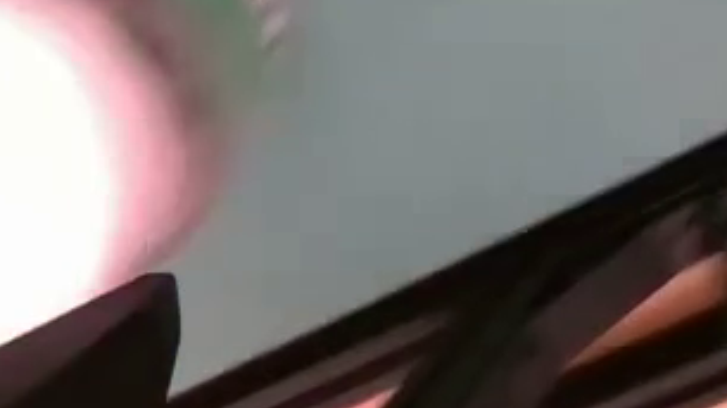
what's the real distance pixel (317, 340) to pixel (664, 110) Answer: about 12.3 cm
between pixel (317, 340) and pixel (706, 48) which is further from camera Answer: pixel (317, 340)
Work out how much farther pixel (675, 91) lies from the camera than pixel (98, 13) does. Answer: about 9.3 cm
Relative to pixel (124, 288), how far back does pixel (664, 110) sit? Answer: about 10.9 cm
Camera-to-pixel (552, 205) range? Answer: about 22.2 cm
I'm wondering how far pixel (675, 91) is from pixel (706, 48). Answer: about 1.4 cm
